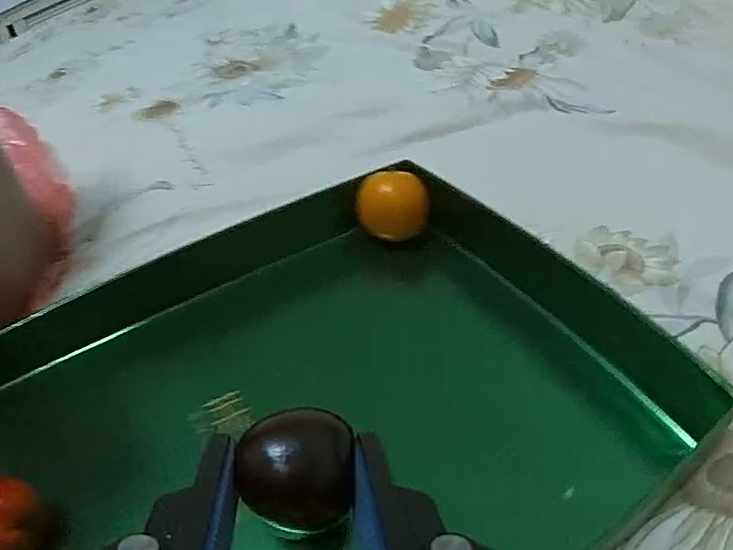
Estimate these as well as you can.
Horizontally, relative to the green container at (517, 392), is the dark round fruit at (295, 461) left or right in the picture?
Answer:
Left
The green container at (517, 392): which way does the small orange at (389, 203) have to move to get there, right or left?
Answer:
Right
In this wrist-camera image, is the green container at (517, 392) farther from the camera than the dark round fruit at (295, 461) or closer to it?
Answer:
Farther
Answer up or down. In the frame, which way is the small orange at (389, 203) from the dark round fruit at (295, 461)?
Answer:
Up
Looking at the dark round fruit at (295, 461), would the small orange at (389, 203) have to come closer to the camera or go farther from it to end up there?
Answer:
Closer
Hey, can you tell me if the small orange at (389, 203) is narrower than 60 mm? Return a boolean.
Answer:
True
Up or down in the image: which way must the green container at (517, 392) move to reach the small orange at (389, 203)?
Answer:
Up
